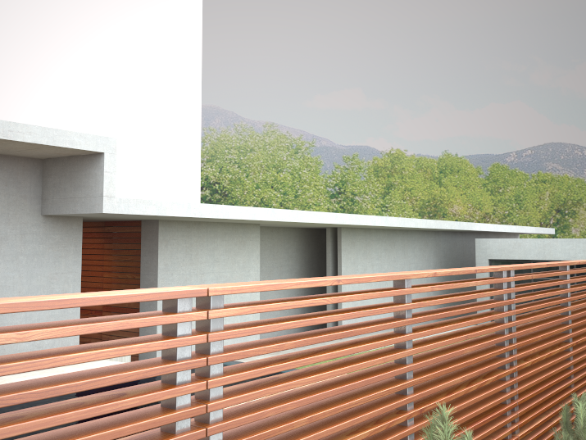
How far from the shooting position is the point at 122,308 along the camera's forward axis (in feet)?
48.4

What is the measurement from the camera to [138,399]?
2434 millimetres

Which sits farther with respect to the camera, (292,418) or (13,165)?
(13,165)

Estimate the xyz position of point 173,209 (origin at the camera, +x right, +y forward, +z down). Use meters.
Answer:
(-2.01, 12.09, -0.18)

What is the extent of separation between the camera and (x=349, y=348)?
11.9ft

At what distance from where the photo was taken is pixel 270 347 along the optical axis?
3.06 m

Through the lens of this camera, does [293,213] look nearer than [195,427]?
No

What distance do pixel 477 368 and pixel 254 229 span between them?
454 inches

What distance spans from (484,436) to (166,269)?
972 cm

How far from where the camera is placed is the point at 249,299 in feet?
53.4

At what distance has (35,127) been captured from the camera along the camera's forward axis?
9.79m

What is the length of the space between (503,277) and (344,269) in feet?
46.5

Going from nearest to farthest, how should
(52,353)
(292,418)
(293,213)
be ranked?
(52,353) < (292,418) < (293,213)

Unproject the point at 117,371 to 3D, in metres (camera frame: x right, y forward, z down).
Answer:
(-0.58, 2.41, 0.50)

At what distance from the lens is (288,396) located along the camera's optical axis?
130 inches

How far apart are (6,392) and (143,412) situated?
635mm

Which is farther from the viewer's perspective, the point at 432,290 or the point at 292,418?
the point at 432,290

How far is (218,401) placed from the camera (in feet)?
9.15

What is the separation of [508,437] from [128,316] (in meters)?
4.04

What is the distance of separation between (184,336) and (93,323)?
1.49ft

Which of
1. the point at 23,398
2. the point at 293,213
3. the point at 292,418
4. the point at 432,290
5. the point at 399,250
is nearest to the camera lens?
the point at 23,398

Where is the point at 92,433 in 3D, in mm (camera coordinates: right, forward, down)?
(-630, 2285, 669)

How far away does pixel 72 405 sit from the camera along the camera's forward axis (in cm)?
228
